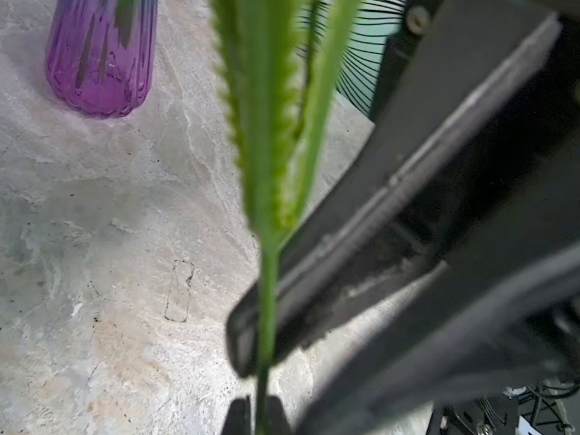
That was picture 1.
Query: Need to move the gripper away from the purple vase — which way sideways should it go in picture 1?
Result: right
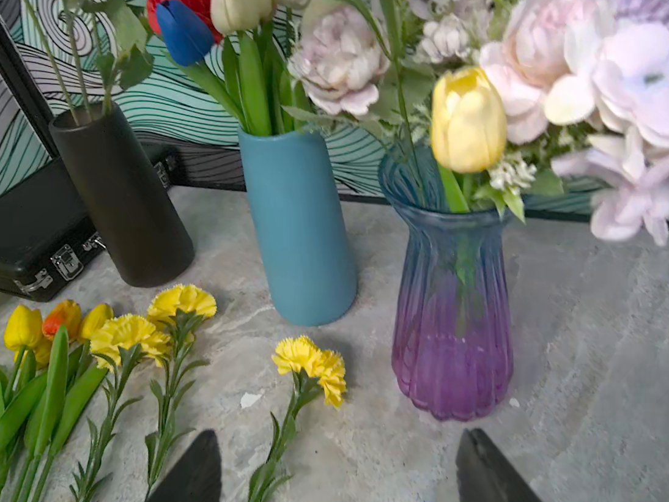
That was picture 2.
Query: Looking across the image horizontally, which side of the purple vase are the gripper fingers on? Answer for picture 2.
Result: left
